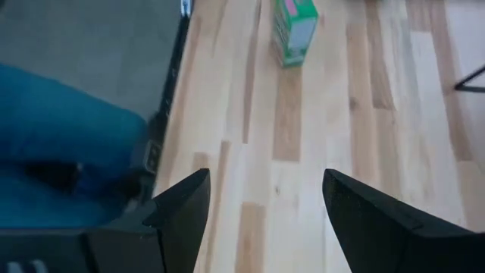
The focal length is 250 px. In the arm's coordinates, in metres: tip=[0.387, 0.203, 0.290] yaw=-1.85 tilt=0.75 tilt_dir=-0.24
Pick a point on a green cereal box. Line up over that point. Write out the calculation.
Green cereal box: pixel (295, 19)
Spot straight below the gripper: (258, 223)
Offset right in the picture ≈ 0.056 m
Offset up in the picture ≈ 0.276 m
Picture right, in the arm's axes = (cos(yaw), sin(yaw)) = (cos(-1.85), sin(-1.85)) = (-0.276, -0.961)
Picture up, in the arm's axes = (-sin(yaw), cos(yaw)) = (0.961, -0.276)
Move = offset right × picture right + offset up × picture up = 0.056 × (-0.276, -0.961) + 0.276 × (0.961, -0.276) = (0.250, -0.130) m
Target = tip + move = (0.387, 0.203) + (0.250, -0.130) = (0.637, 0.073) m
Length of the move = √(0.250² + (-0.130)²) = 0.282 m
Already lined up (within 0.02 m)? 0.282 ≥ 0.02, so no
